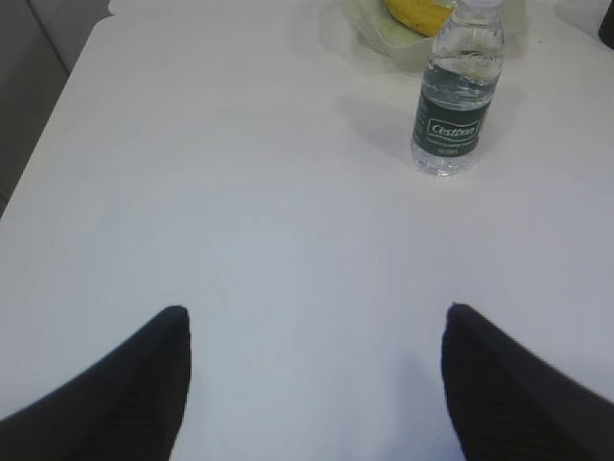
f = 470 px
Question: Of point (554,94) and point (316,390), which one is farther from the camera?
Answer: Point (554,94)

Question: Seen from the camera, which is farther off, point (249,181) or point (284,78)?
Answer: Point (284,78)

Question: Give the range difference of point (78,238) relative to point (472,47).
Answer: 68mm

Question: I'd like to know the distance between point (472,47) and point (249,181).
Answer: 222mm

